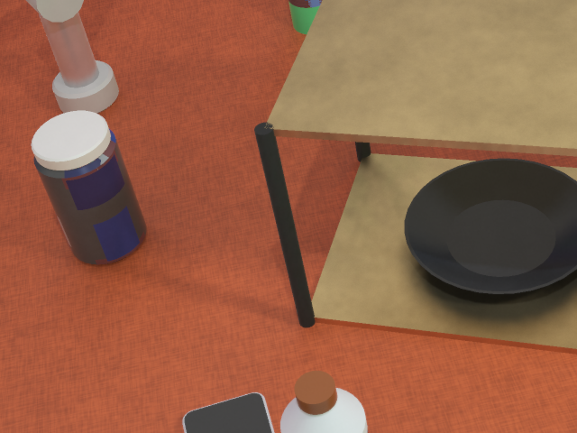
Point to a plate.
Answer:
(496, 225)

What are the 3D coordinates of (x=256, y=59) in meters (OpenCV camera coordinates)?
(-0.040, -0.194, 1.326)

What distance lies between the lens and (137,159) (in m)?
1.22

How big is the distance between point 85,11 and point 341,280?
2.136 feet

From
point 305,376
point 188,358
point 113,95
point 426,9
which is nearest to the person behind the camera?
point 305,376

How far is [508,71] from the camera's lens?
84.8 centimetres

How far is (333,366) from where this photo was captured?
96.4 cm

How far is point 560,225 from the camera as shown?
1.02m

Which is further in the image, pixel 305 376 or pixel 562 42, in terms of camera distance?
pixel 562 42

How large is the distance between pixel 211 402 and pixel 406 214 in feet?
0.92

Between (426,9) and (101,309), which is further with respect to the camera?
(101,309)

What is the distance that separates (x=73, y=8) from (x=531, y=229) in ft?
1.85

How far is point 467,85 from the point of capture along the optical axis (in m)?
0.84

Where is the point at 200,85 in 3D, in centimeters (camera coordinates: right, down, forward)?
(-10.7, -16.0, 130.5)

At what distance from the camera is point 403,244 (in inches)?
41.28

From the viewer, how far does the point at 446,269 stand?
3.276ft

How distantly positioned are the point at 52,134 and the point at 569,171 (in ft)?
1.69

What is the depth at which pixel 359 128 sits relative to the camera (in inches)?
32.58
